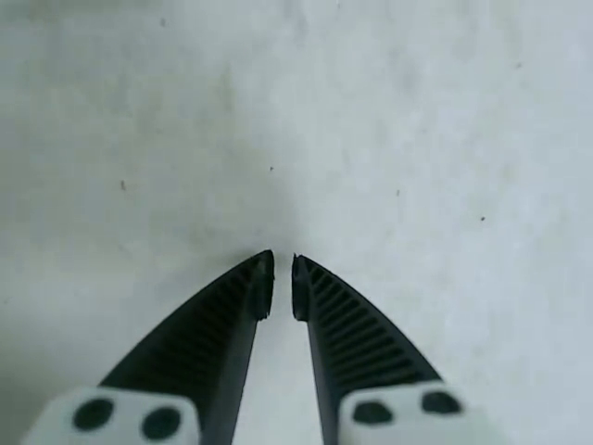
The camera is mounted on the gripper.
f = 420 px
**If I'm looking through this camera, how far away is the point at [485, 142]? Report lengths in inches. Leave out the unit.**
5.1

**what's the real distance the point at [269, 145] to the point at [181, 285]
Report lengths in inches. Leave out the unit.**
2.1

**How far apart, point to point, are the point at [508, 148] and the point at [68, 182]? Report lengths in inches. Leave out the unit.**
5.2

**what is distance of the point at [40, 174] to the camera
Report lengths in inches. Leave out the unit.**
4.7

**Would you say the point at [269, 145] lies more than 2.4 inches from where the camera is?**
yes

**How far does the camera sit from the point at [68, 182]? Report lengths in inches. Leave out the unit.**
4.7

